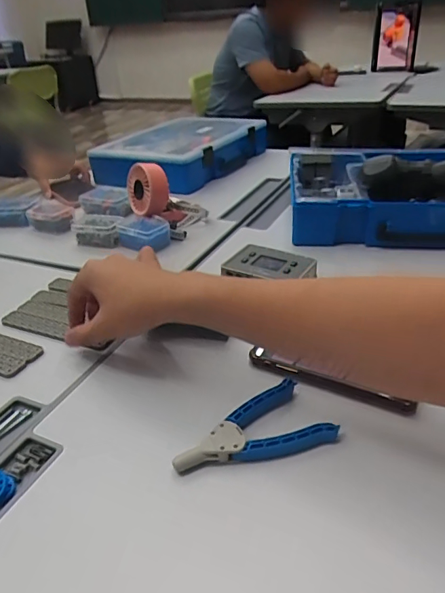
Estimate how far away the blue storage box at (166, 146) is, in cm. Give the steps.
Opposite edges: (96, 183), (266, 124)
True size parallel to the image plane ≈ 41.3 cm
Size in pixels = √((266 − 96)² + (183 − 124)²) = 180 px
Focal length ≈ 470 px
Distance = focal length × true size / size in pixels = 470 × 41.3 / 180 = 107.8 cm
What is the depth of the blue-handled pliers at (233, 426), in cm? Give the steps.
Opposite edges: (177, 473), (339, 425)
True size parallel to the image plane ≈ 13.8 cm
Size in pixels = √((339 − 177)² + (473 − 425)²) = 169 px
Distance = focal length × true size / size in pixels = 470 × 13.8 / 169 = 38.4 cm
